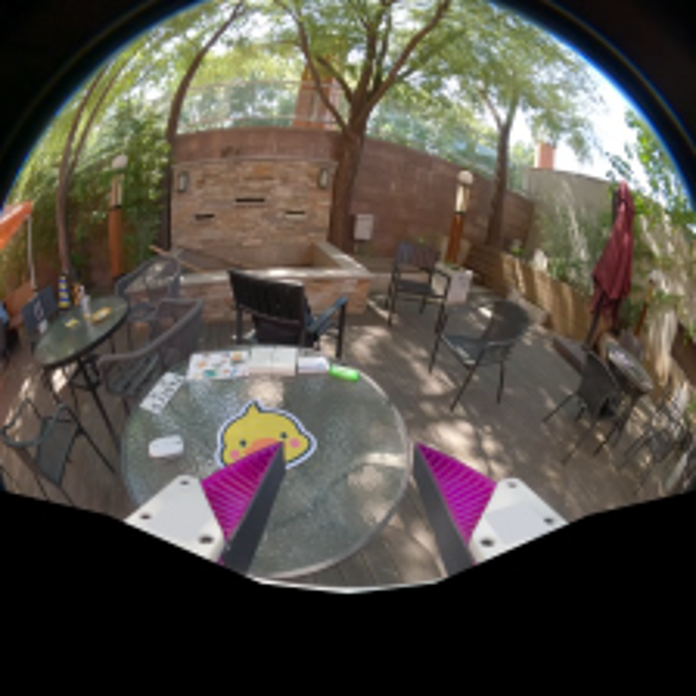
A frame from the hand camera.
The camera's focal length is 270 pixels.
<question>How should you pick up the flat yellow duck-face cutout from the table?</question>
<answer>Slide it gently to the table's edge and grip it lightly there so it doesn't bend or tear.</answer>
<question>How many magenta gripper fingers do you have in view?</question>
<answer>There are two magenta gripper fingers in view.</answer>
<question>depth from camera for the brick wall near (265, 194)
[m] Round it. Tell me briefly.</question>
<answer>3.6 m.</answer>
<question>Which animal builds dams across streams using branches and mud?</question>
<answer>Beavers build dams out of branches and mud.</answer>
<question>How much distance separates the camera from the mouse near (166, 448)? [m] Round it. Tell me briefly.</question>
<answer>About 0.5 m.</answer>
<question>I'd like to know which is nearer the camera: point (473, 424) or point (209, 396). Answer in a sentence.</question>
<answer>Point (209, 396) is the nearer one.</answer>
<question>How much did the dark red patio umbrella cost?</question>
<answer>I can't tell its price from a photo.</answer>
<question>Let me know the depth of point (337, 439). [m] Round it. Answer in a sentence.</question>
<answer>It's roughly 0.7 m from the lens.</answer>
